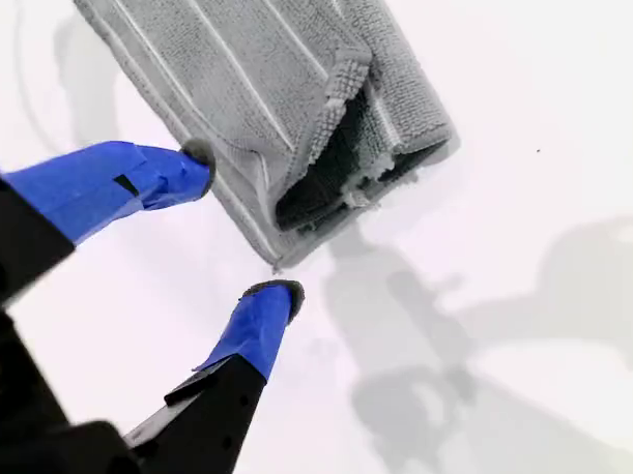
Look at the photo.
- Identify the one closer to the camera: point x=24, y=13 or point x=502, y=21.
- point x=502, y=21
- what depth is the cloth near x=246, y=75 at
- approx. 7.0 in
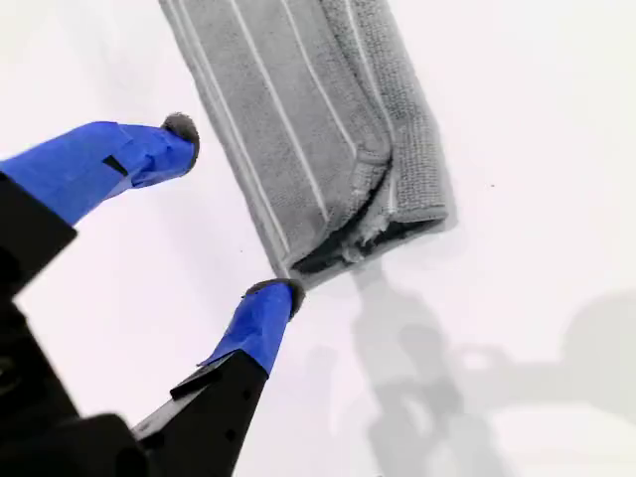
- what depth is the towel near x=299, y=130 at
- approx. 8.1 in
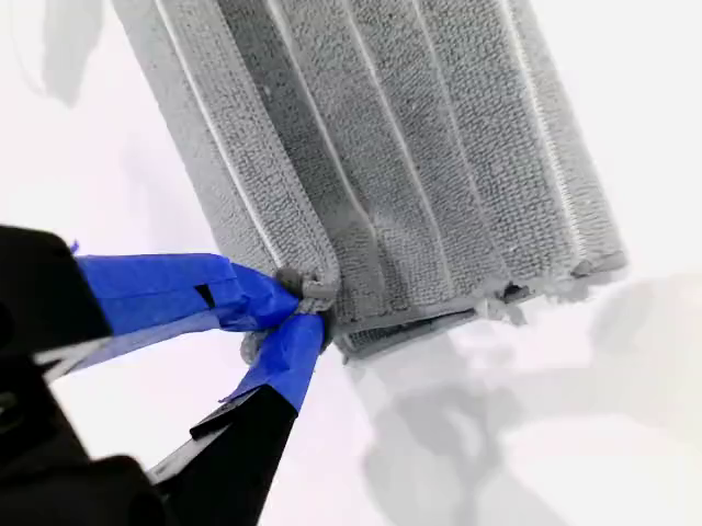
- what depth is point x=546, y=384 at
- approx. 5.9 in
